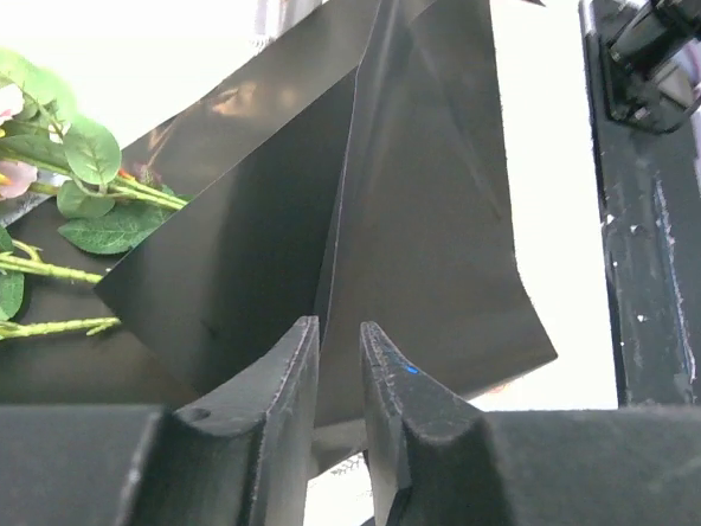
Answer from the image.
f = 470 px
Depth-wise, of the spot at (587, 114) and the spot at (17, 77), the nearer is the spot at (17, 77).
The 3D distance between the spot at (17, 77) and the spot at (25, 217) comes to 8.8 cm.
Relative to the camera, the spot at (635, 292) sits at a depth of 42.1 cm.
The 3D distance between the spot at (587, 114) and the spot at (635, 292) comes to 19.9 cm.
The camera sees the spot at (25, 217) at a depth of 30.4 cm.
Of the spot at (411, 255) and the spot at (272, 69), the shallower in depth is the spot at (411, 255).
Relative to the camera, the spot at (190, 62) sits at a depth of 39.1 cm.
A straight line from the spot at (190, 62) to the spot at (411, 255) would be 24.8 cm long.
